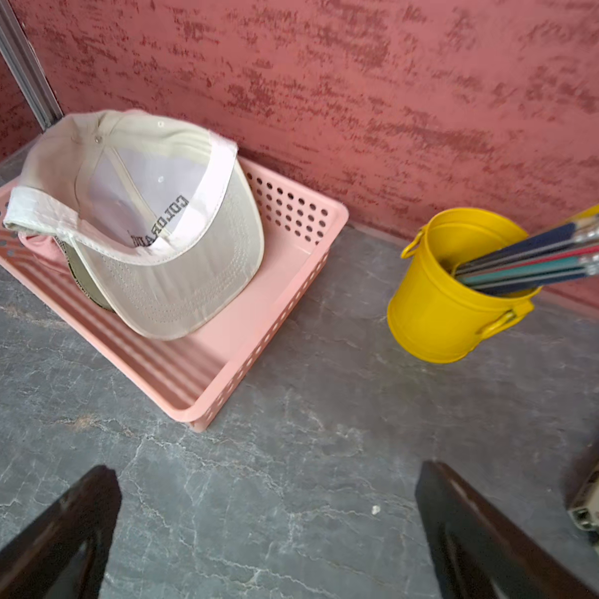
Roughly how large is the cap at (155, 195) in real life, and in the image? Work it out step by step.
Actual span ≈ 20.0 cm
Edges: (80, 286), (210, 131)
Span in the image = sqrt((210 - 80)^2 + (286 - 131)^2) = 202 px
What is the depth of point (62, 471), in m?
0.298
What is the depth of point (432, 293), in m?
0.288
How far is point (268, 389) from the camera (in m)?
0.336
